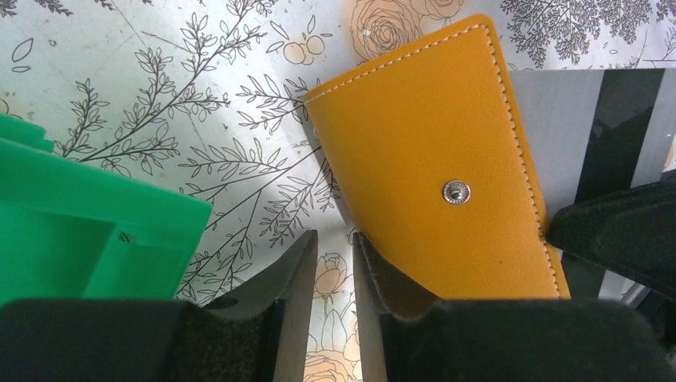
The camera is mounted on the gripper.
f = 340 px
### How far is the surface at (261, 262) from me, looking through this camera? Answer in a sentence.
Seen from the camera, the surface at (261, 262) lies at a depth of 5.7 inches.

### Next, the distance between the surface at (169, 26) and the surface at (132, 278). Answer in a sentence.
The surface at (132, 278) lies at a distance from the surface at (169, 26) of about 3.7 inches.

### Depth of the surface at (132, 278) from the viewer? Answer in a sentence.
From the look of it, the surface at (132, 278) is 3.5 inches from the camera.

